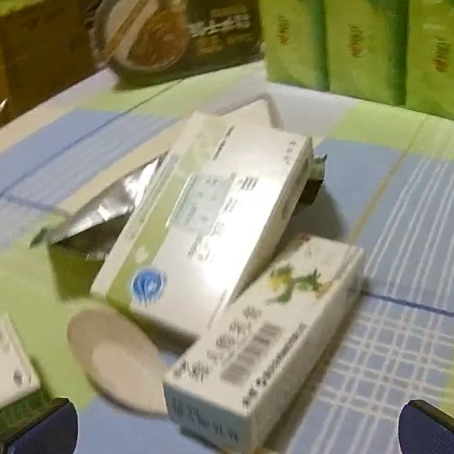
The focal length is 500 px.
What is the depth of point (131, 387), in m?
0.216
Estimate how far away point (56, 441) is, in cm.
11.4
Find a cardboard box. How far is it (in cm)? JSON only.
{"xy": [229, 389], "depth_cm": 18.0}
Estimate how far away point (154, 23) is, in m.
0.513
